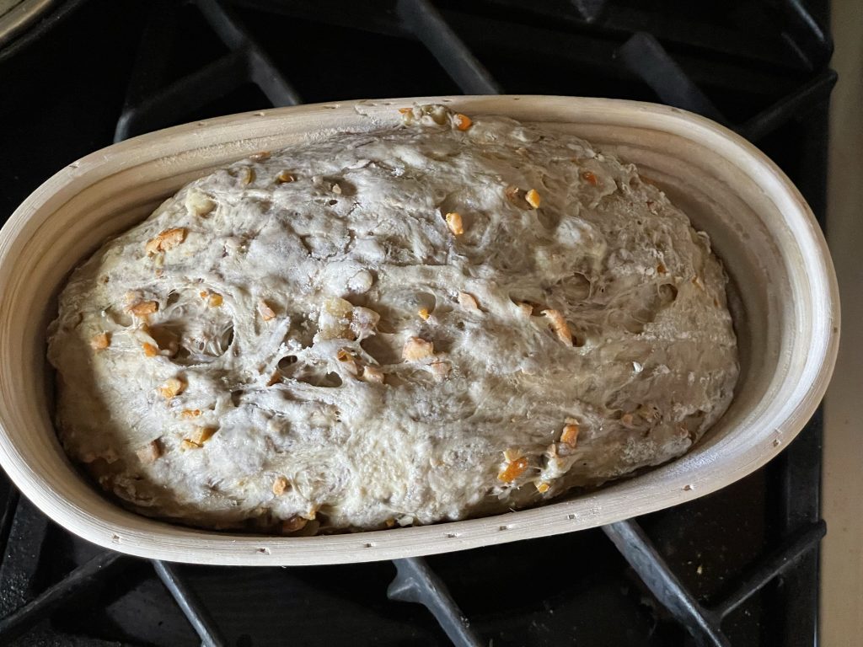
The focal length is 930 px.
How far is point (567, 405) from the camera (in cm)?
32.1
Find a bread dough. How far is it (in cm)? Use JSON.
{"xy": [390, 334], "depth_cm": 30.8}
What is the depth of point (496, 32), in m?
0.424
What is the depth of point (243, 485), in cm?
30.9
